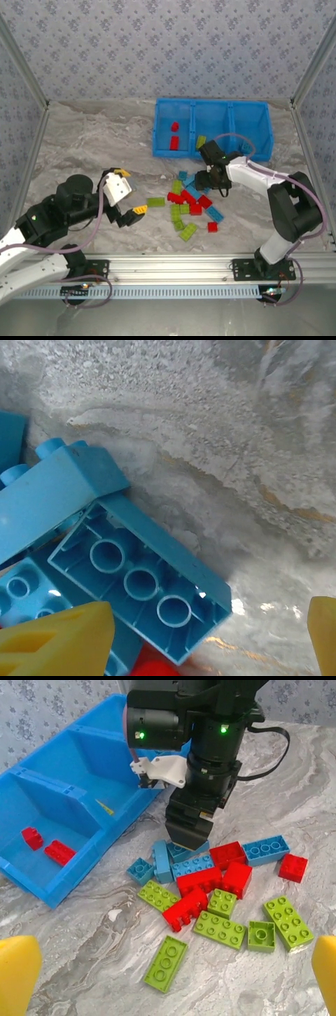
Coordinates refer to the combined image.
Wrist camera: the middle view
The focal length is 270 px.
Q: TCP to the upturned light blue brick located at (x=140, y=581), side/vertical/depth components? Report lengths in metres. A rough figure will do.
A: 0.03 meters left, 0.00 meters up, 0.01 meters forward
